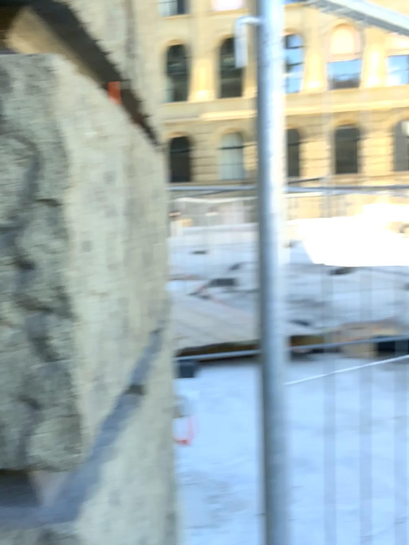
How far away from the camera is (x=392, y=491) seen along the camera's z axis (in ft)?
13.1

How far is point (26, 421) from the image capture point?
705 millimetres

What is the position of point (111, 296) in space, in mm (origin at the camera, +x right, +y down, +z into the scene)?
(-134, 34, 944)

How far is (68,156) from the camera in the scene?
71 cm

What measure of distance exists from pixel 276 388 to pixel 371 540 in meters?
2.83

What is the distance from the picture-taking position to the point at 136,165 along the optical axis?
1328mm

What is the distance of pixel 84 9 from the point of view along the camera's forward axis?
33.0 inches

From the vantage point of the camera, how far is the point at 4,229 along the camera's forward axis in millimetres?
682

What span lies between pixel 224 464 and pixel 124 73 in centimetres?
363

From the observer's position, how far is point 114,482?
3.05 ft

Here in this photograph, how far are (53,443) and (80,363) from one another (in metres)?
0.09

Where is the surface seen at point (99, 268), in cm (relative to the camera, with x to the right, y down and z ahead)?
(-14, 0, 85)

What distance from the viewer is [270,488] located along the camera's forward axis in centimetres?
105

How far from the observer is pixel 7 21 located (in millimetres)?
741

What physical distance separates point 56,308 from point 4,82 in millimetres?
242

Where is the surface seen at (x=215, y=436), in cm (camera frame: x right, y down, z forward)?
(8, 121, 492)
